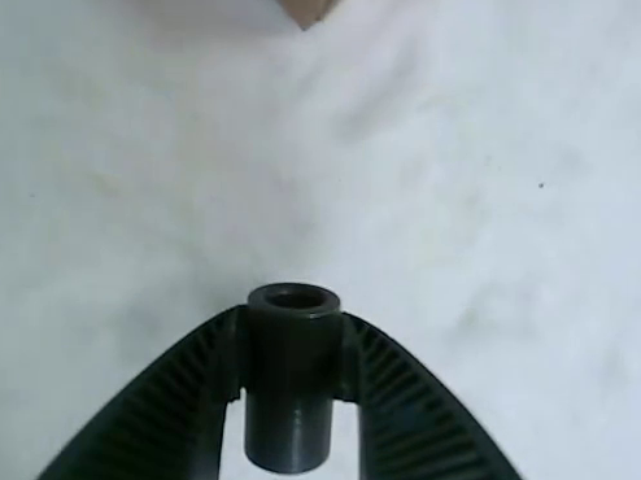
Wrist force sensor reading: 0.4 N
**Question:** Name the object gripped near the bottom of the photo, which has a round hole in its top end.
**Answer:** a hollow cylinder

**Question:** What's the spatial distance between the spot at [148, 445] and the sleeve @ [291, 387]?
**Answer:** around 1.4 in

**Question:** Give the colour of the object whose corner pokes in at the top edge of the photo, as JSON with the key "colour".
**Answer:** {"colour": "brown"}

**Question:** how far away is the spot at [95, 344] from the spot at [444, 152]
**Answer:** around 4.3 in

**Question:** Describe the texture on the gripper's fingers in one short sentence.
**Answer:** The fingers have rows of parallel ridges.

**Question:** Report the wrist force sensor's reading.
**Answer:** 0.4 N

